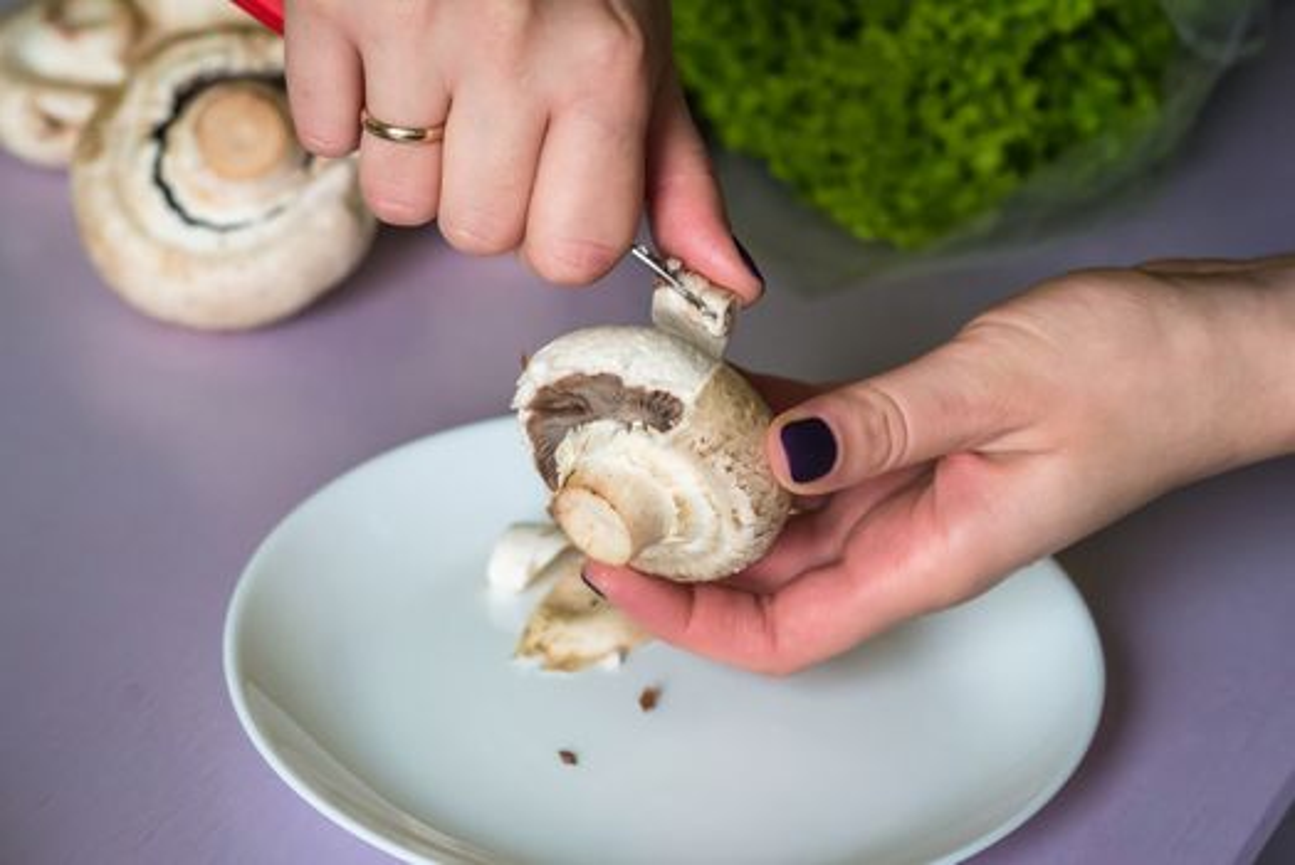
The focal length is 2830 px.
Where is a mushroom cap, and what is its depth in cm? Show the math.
Location: (213, 189)
Endpoints: (139, 63), (287, 315)
Apparent span = sqrt((287 - 139)^2 + (315 - 63)^2) = 292 px
Actual span ≈ 6.2 cm
Depth = focal length * actual span / apparent span = 2830 * 6.2 / 292 = 60.1 cm
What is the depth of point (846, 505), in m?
0.536
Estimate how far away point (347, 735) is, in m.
0.495
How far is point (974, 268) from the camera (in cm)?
64.6
